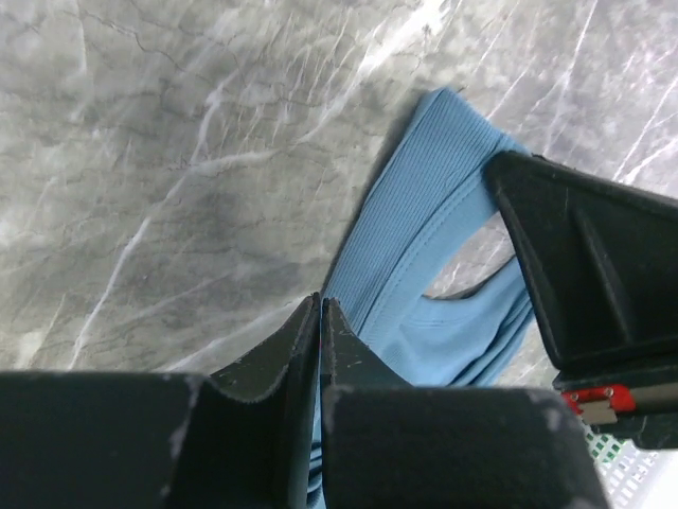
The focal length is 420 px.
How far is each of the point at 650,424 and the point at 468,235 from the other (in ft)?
0.319

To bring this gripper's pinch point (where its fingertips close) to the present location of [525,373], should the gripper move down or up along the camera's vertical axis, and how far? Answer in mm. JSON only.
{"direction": "down", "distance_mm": 89}

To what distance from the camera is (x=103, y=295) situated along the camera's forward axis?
0.137 m

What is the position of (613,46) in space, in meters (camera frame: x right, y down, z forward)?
(0.164, -0.125, 0.243)

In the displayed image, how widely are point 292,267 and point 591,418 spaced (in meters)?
0.118

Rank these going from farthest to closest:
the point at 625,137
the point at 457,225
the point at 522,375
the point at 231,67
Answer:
the point at 522,375
the point at 625,137
the point at 457,225
the point at 231,67

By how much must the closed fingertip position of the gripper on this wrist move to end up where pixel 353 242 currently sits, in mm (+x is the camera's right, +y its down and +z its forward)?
(13, -24, 37)

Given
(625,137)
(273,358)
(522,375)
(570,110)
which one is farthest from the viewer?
(522,375)

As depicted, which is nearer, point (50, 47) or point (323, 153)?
point (50, 47)

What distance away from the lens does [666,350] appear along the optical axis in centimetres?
12.0

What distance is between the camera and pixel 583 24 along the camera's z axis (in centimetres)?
21.9

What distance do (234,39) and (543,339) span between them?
0.143 metres

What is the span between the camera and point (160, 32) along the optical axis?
116 millimetres

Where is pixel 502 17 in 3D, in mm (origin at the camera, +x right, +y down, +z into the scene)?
(74, -108, 185)

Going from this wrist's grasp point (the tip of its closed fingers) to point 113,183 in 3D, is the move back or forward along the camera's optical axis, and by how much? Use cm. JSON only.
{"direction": "back", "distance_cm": 2.4}

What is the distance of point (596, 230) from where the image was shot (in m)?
0.138

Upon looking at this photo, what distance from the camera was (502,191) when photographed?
0.159m

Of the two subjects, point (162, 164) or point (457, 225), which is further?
point (457, 225)

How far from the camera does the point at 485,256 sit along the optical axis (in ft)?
0.846

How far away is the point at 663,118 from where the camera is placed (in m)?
0.321

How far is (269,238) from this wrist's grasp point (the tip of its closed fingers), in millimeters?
36

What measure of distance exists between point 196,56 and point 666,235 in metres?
0.153

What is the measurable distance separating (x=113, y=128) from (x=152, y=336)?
75 mm

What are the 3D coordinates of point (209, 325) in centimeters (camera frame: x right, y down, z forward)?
(-5.1, 2.7, 16.5)

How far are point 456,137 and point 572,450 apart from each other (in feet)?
0.504

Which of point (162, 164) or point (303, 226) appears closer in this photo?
point (162, 164)

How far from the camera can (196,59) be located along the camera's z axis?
0.407 ft
